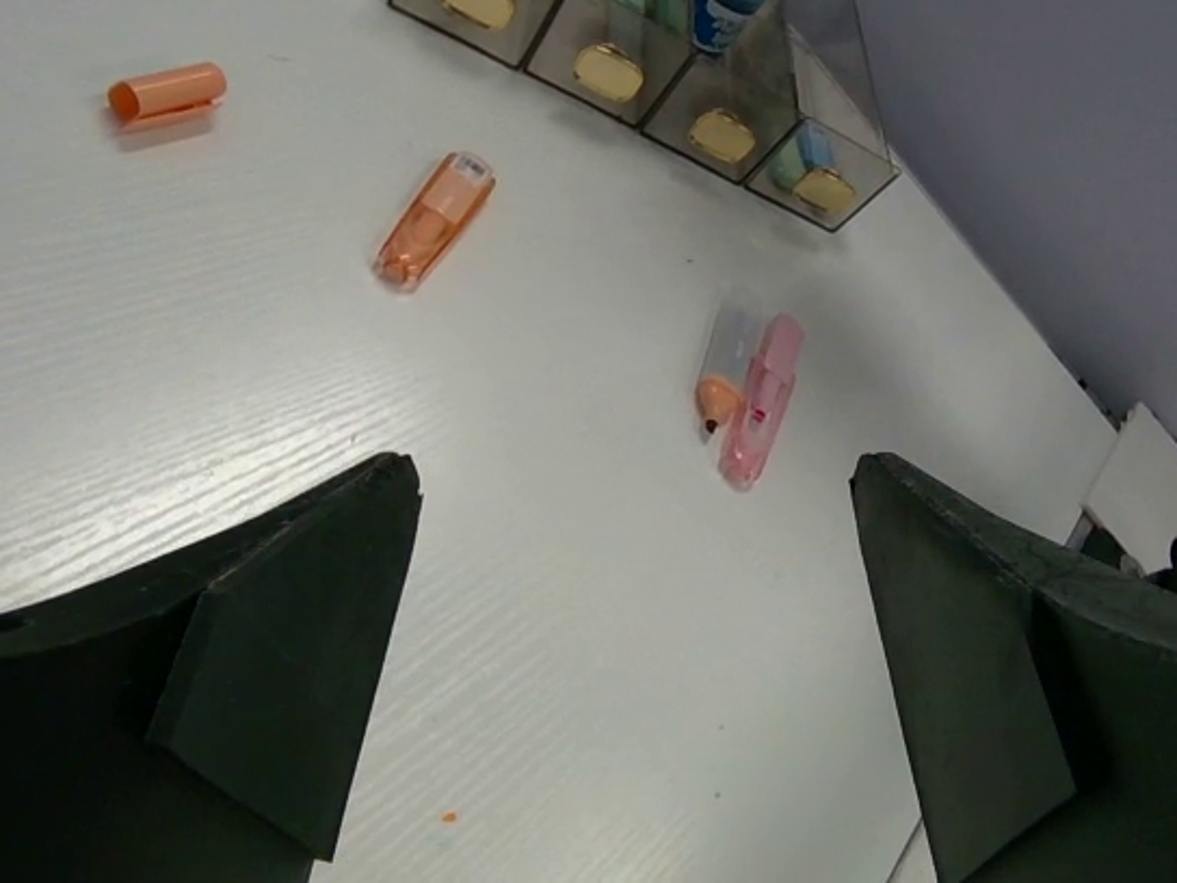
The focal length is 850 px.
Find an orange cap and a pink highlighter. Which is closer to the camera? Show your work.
Orange cap: at (148, 102), depth ~ 31.9 cm
Pink highlighter: at (769, 390), depth ~ 44.2 cm
Comparison: 31.9 < 44.2
Closer to the camera: orange cap
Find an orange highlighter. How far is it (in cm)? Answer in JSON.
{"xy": [738, 321], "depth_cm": 46.8}
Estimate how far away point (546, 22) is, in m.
0.454
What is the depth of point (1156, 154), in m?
0.636
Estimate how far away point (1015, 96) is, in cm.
68.2
